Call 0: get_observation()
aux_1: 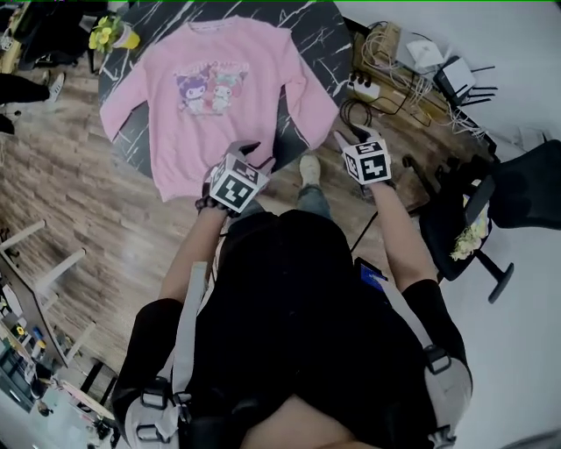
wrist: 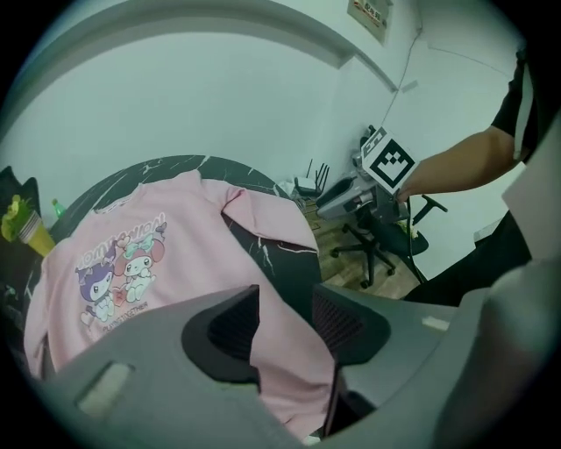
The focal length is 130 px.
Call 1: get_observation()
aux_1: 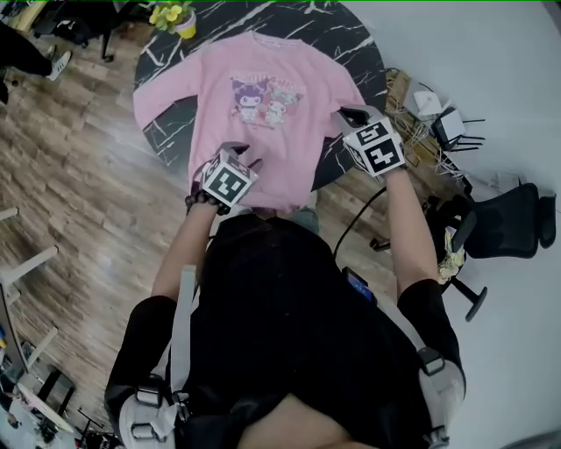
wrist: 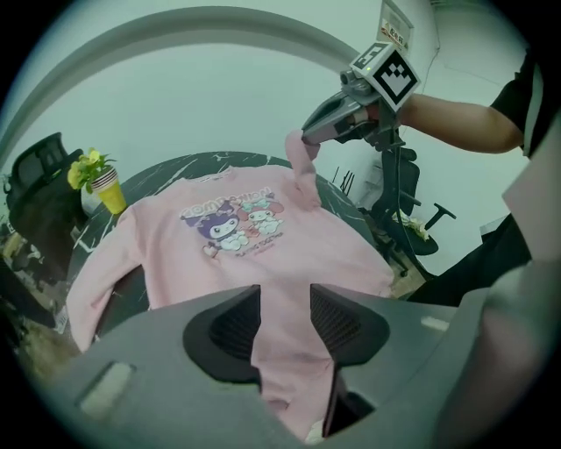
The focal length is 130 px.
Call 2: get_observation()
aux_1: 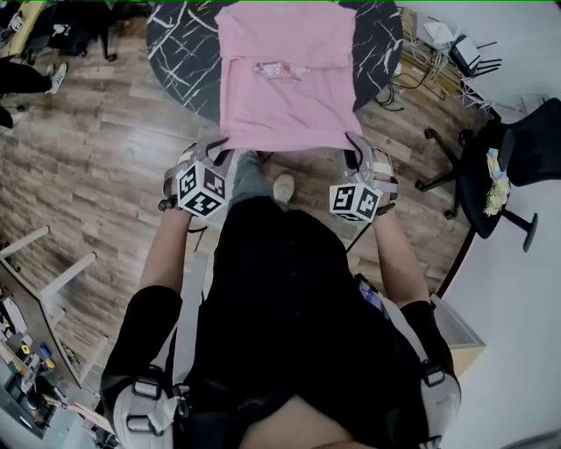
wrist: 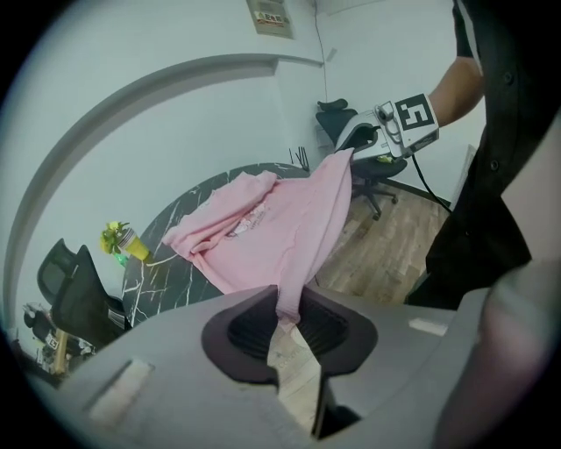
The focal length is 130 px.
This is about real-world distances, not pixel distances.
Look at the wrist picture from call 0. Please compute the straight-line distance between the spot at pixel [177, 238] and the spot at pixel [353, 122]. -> 130.6 cm
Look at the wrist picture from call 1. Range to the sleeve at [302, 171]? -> 22.3 cm
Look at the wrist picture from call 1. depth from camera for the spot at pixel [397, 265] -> 111.1 cm
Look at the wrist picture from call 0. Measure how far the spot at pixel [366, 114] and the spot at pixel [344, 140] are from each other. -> 31.4 cm
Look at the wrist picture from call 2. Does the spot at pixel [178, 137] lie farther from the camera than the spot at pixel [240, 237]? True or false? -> true
